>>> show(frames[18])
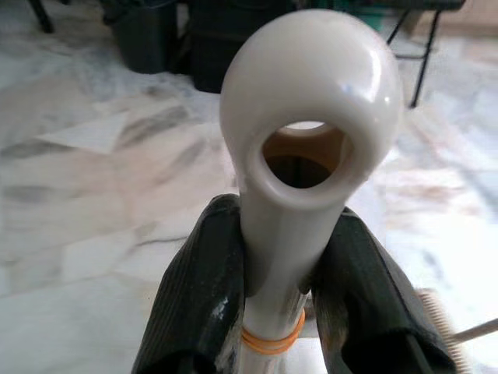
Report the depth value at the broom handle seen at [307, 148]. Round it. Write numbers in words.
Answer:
six centimetres
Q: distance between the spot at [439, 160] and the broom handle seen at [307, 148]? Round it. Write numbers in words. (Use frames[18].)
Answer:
one hundred nineteen centimetres
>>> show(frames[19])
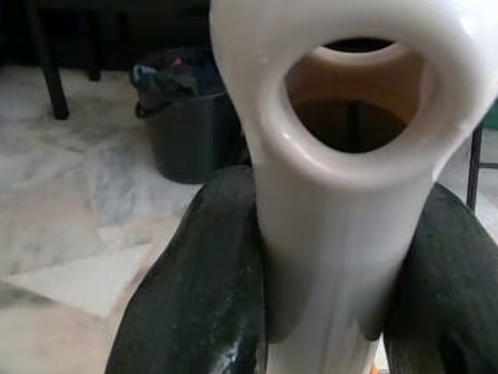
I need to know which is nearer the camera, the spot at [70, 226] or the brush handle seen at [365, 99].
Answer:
the brush handle seen at [365, 99]
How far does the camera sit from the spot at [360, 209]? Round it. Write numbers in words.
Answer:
six centimetres
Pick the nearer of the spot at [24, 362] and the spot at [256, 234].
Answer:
the spot at [256, 234]
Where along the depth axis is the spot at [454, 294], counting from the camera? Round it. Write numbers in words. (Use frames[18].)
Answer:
eighty-two centimetres
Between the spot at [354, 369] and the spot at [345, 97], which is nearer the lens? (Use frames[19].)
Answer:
the spot at [345, 97]
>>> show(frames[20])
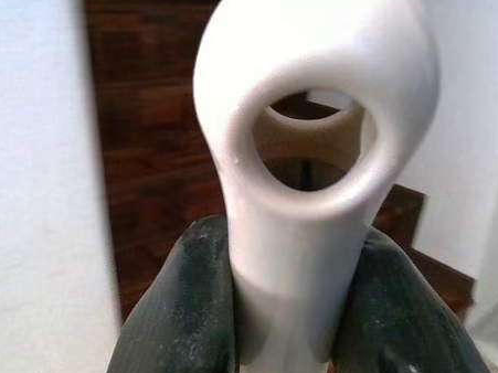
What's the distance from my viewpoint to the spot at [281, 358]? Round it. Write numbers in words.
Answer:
eight centimetres
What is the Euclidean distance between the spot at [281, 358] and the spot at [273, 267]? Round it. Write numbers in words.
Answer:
two centimetres
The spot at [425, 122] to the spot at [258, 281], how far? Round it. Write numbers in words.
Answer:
three centimetres
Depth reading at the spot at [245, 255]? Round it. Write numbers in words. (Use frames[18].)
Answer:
seven centimetres
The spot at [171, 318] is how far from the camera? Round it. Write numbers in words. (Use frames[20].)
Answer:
six centimetres
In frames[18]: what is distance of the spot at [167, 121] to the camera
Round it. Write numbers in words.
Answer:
one hundred four centimetres
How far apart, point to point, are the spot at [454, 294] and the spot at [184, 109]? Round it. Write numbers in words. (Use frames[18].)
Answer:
ninety-seven centimetres
